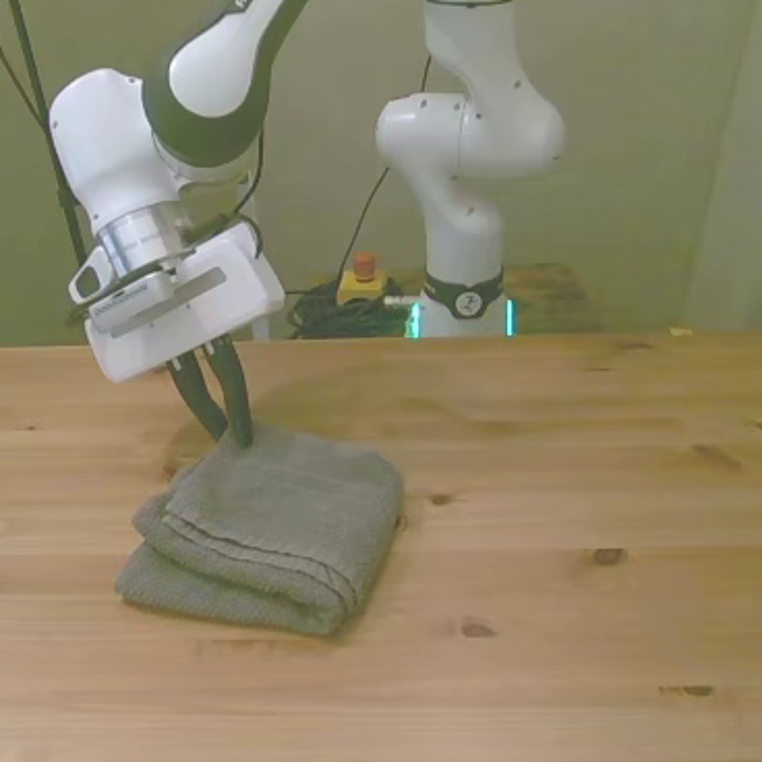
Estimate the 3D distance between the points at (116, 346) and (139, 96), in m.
0.23
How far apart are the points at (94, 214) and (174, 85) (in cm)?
14.7
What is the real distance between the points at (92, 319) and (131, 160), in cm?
15.4
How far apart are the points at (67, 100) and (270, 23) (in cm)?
18.6
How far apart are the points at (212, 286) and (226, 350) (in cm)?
6.0
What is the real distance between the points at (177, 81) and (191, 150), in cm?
5.1
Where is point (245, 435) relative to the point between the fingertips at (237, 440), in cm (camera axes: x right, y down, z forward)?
1.0, -0.5, -1.8
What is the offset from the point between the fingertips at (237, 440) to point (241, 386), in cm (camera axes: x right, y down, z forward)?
0.6, -5.0, -1.6
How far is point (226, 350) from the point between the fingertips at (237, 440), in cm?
8.6
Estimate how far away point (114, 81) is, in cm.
70.9
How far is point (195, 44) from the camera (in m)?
0.63
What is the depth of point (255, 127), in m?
0.65
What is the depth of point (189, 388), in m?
0.75
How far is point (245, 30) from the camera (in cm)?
64.4
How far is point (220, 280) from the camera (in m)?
0.70
